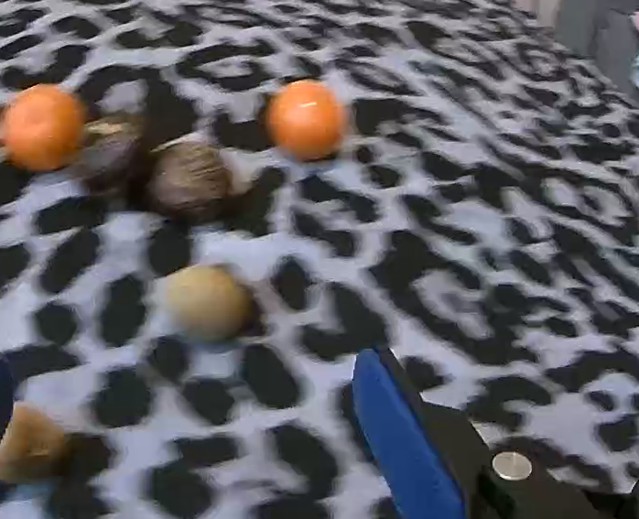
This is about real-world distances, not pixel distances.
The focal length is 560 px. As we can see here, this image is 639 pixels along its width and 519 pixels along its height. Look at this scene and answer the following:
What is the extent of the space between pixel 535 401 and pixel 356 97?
0.200 meters

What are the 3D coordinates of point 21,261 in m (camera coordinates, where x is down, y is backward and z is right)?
(0.002, -0.200, -0.117)

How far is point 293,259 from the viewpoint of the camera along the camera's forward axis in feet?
0.779

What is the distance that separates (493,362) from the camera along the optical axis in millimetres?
224

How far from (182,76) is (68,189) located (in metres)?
0.106

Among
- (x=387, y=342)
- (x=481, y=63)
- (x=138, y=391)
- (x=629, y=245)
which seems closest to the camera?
(x=138, y=391)

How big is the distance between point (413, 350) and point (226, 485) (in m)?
0.090

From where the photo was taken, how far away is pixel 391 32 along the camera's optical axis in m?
0.407

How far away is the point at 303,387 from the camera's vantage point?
0.197 metres

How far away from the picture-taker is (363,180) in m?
0.281

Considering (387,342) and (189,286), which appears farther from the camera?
(387,342)

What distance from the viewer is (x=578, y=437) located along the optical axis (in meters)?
0.208

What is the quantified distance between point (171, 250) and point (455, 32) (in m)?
0.332

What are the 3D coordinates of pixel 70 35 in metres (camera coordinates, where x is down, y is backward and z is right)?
(-0.141, -0.309, -0.152)

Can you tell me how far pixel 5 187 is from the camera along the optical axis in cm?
22.3

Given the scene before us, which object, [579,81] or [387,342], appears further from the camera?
[579,81]

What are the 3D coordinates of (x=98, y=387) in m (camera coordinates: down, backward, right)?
(0.045, -0.177, -0.073)

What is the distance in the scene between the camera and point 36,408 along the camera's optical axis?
165 mm

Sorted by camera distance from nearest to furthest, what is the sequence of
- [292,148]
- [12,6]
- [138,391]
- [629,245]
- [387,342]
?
1. [138,391]
2. [387,342]
3. [292,148]
4. [629,245]
5. [12,6]

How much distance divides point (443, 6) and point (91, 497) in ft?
1.571

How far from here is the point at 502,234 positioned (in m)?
0.277

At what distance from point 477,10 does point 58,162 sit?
0.425 metres

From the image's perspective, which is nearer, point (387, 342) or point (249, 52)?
point (387, 342)
